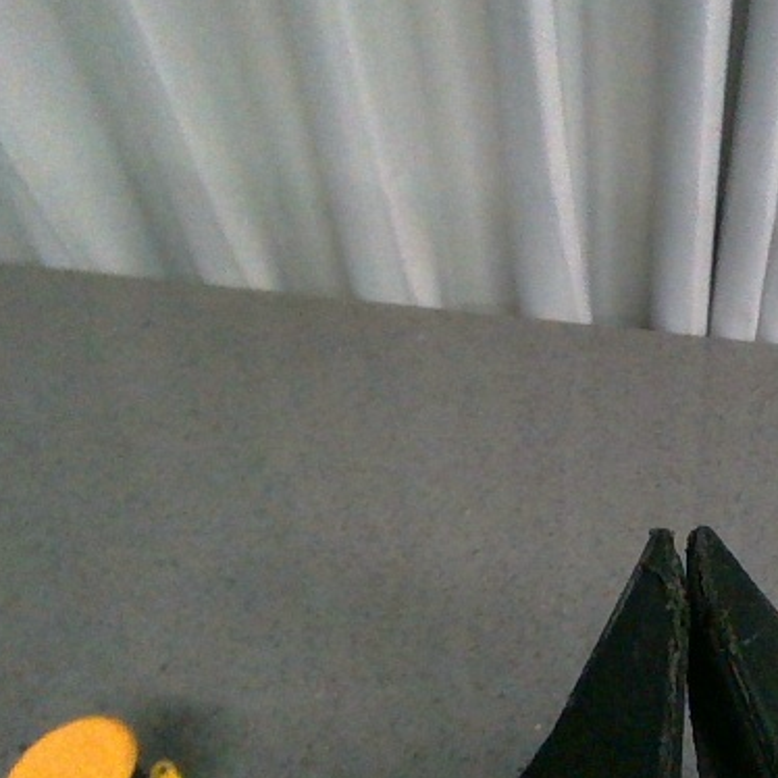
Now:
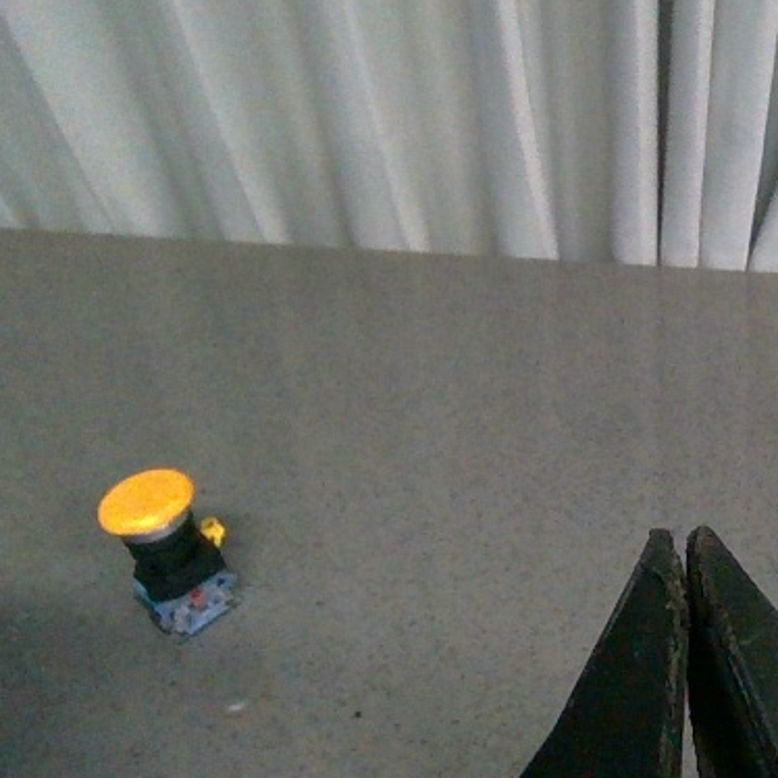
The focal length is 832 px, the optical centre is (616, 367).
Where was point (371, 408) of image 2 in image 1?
[371, 538]
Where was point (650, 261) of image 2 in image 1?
[699, 330]
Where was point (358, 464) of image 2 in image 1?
[356, 628]
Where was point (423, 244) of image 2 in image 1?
[432, 299]
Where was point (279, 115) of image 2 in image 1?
[264, 140]
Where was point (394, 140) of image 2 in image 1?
[399, 177]
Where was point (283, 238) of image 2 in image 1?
[270, 284]
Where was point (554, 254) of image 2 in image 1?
[587, 318]
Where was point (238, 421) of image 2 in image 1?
[207, 551]
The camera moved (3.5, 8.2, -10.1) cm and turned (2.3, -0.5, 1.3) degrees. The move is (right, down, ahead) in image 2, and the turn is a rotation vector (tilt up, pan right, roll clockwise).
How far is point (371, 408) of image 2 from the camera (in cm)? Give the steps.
Match in image 1: (371, 538)
Lens distortion: small
Without the rotation = (371, 538) rotated by (-2.3, 0.5, -1.3) degrees = (381, 578)
Parallax in y = 578 - 408 = 170 px
Pixels from centre = 578 - 367 = 211 px
Depth = (focal length × move down - pixels from centre × move ahead) / parallax = (832 × 8.2 - 211 × (-10.1)) / 170 = (6822.4 - (-2131.1)) / 170 = 8953.5 / 170 = 52.7 cm
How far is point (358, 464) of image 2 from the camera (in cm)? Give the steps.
Match in image 1: (356, 628)
Lens distortion: small
Without the rotation = (356, 628) rotated by (-2.3, 0.5, -1.3) degrees = (367, 670)
Parallax in y = 670 - 464 = 206 px
Pixels from centre = 670 - 367 = 303 px
Depth = (focal length × move down - pixels from centre × move ahead) / parallax = (832 × 8.2 - 303 × (-10.1)) / 206 = (6822.4 - (-3060.3)) / 206 = 9882.7 / 206 = 48.0 cm
